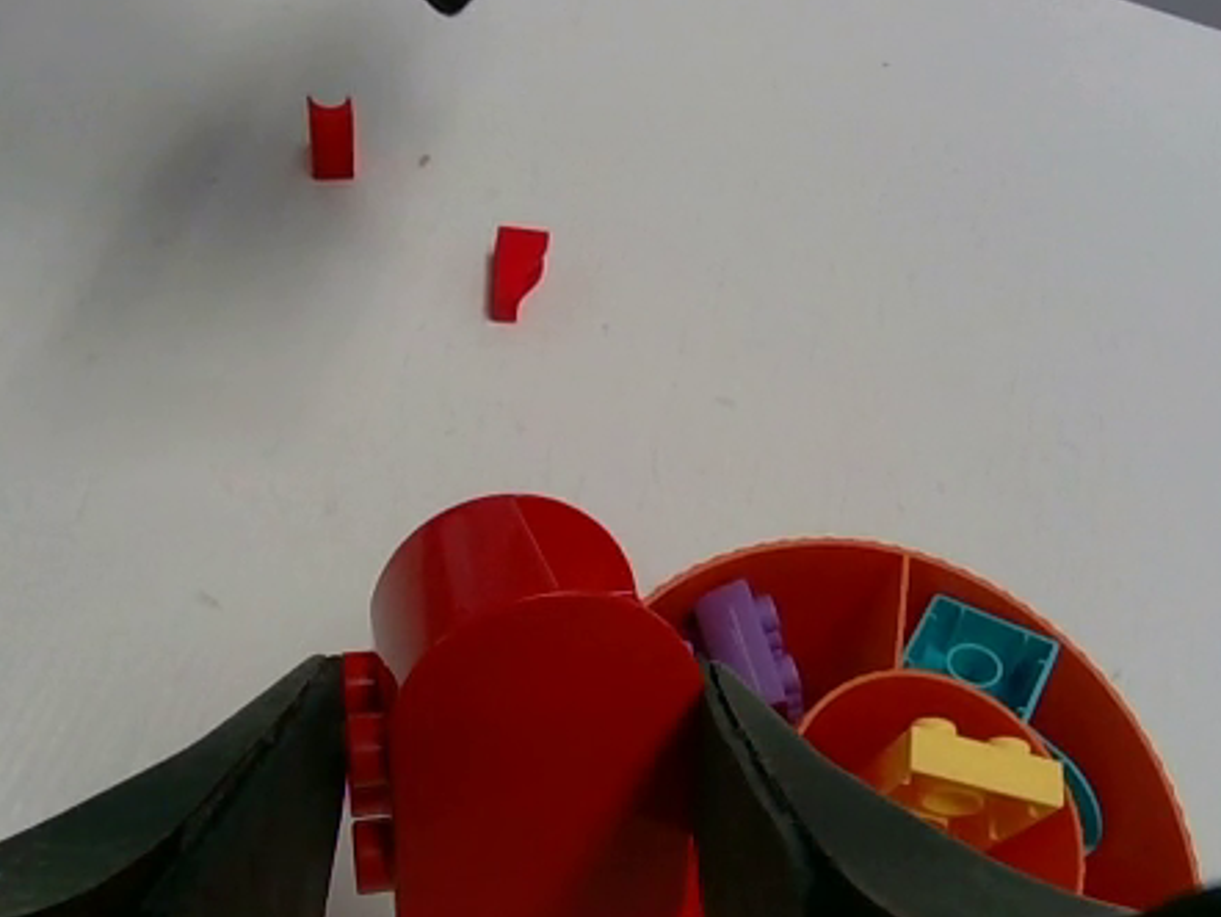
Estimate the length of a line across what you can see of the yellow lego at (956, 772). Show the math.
Actual span: about 3.4 cm
Edges: (896, 742), (1046, 817)
Apparent span = sqrt((1046 - 896)^2 + (817 - 742)^2) = 168 px
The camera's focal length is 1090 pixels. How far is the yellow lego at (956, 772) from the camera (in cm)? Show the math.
Depth = focal length * actual span / apparent span = 1090 * 3.4 / 168 = 22.1 cm
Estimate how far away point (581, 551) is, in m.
0.145
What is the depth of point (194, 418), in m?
0.358
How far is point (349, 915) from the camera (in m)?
0.297
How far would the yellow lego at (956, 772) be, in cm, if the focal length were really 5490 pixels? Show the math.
Depth = focal length * actual span / apparent span = 5490 * 3.4 / 168 = 111.1 cm
